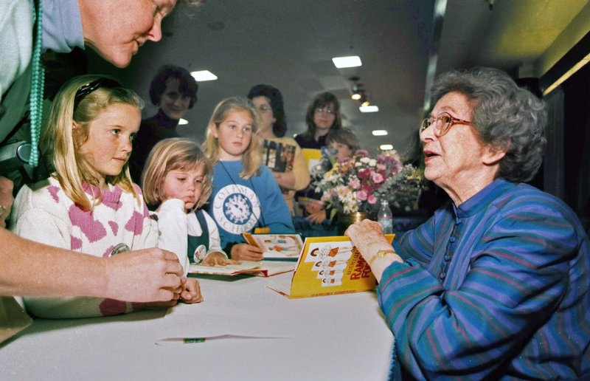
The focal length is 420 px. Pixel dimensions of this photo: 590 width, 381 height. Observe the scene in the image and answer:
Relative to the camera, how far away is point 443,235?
1.33 metres

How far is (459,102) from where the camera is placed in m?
1.22

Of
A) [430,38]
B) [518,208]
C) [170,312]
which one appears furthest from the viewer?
[430,38]

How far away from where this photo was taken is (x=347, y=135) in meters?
2.95

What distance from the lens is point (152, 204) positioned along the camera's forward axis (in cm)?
170

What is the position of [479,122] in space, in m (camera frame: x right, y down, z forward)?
(0.51, -0.19, 1.16)

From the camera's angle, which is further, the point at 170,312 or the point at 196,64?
the point at 196,64

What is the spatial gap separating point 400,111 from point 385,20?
63 centimetres

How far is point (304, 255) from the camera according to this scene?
3.63 feet

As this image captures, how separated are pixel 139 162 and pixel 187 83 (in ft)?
2.61

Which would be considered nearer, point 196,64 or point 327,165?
point 196,64

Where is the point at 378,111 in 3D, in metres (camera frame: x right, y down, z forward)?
(0.60, -0.57, 3.01)

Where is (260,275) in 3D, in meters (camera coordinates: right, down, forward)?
(-0.13, 0.32, 1.60)

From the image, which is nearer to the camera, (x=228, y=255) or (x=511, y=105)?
(x=511, y=105)

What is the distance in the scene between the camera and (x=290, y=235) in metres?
2.16

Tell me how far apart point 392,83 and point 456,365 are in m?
2.55

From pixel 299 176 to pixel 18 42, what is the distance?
6.99 ft

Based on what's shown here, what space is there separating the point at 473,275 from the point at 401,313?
17 centimetres

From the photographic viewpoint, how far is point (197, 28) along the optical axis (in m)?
2.29

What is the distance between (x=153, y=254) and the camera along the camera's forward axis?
0.81 m

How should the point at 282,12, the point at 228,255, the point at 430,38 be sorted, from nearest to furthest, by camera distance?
the point at 228,255 → the point at 282,12 → the point at 430,38

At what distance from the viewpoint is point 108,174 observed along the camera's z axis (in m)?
1.21

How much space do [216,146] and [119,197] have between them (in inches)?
42.1
